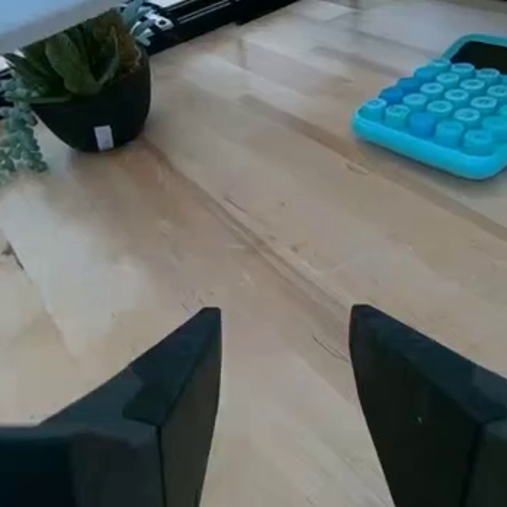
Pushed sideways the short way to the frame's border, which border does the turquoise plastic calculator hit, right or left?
right
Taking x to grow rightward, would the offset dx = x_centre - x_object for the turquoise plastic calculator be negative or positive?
negative
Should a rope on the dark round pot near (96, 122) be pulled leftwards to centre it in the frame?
no
